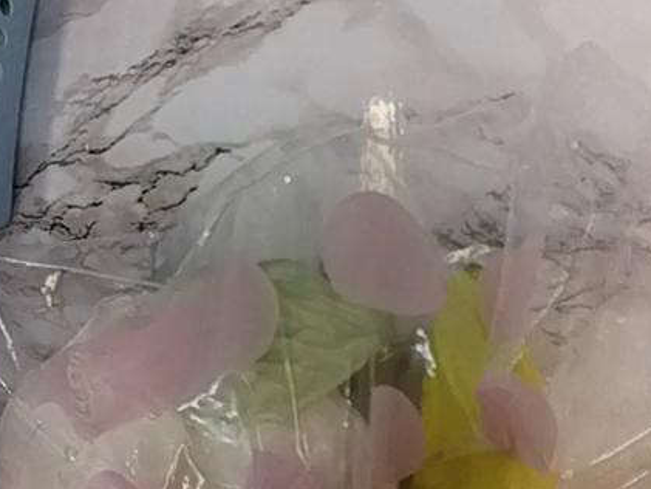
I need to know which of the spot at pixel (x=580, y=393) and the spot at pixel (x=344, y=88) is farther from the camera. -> spot at pixel (x=344, y=88)
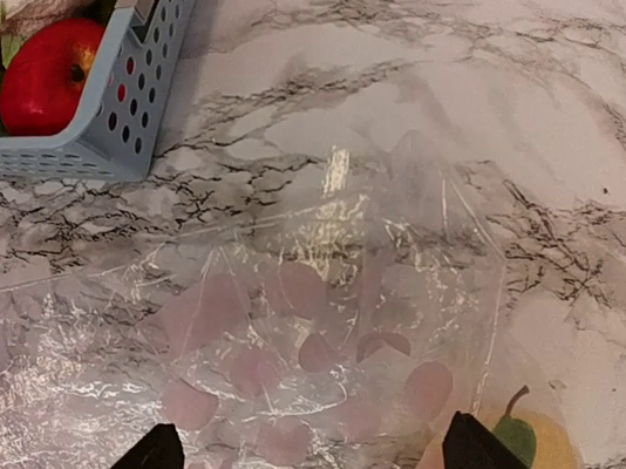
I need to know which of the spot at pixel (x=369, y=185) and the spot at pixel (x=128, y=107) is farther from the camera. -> spot at pixel (x=369, y=185)
